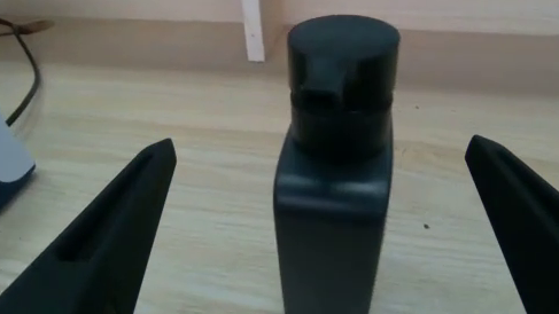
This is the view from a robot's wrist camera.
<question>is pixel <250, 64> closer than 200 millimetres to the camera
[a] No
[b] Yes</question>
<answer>a</answer>
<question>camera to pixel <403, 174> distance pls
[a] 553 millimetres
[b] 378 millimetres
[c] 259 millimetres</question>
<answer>c</answer>
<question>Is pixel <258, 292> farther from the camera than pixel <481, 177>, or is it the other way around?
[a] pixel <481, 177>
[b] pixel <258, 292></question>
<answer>b</answer>
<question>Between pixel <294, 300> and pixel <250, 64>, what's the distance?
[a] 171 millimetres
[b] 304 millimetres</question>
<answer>b</answer>
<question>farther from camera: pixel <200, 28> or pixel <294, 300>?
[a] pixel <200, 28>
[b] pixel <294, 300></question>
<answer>a</answer>
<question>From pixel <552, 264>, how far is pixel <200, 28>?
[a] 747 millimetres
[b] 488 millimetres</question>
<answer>b</answer>
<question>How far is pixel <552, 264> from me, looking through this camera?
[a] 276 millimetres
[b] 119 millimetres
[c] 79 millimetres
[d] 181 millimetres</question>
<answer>c</answer>
